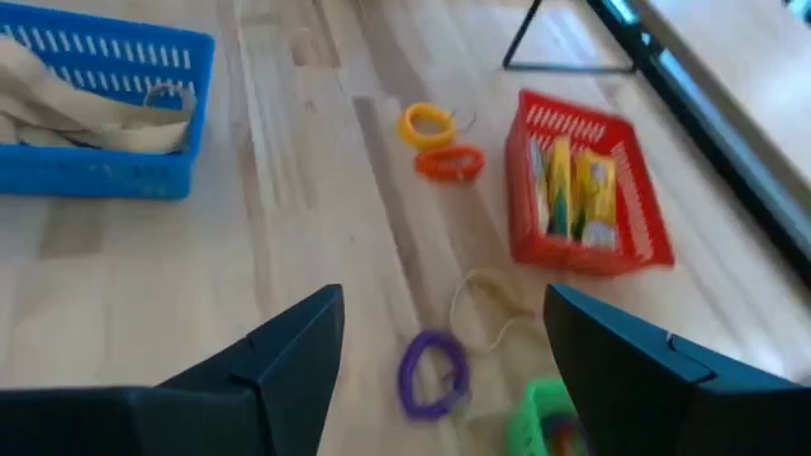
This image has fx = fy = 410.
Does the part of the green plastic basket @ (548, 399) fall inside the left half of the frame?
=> no
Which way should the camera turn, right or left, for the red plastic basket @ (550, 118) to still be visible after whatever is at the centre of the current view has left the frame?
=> right
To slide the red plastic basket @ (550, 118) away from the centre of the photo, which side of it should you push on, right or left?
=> left
